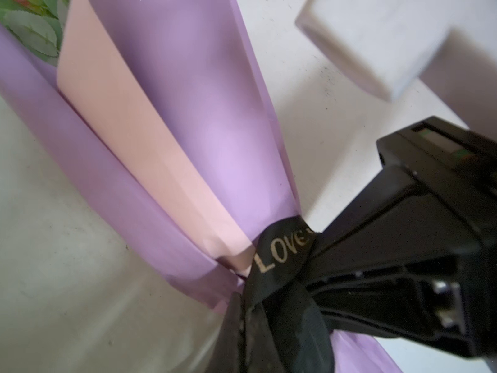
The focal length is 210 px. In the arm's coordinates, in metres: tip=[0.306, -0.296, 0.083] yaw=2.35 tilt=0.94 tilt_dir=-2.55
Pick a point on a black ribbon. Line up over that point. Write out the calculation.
Black ribbon: pixel (281, 255)
Going straight down, the gripper lands at: (220, 301)
Offset right in the image ≈ 0.015 m
Offset up in the image ≈ 0.019 m
Image right, in the arm's axes = (cos(yaw), sin(yaw)) = (cos(2.35), sin(2.35)) = (-0.703, 0.711)
Image up, in the arm's axes = (-sin(yaw), cos(yaw)) = (-0.711, -0.703)
Move = offset right * image right + offset up * image up = 0.015 * (-0.703, 0.711) + 0.019 * (-0.711, -0.703) = (-0.024, -0.003) m
Target = tip + move = (0.306, -0.296) + (-0.024, -0.003) = (0.282, -0.299) m
Length of the move = sqrt((-0.024)^2 + (-0.003)^2) = 0.024 m
Lined up already (within 0.02 m)? 0.024 >= 0.02, so no
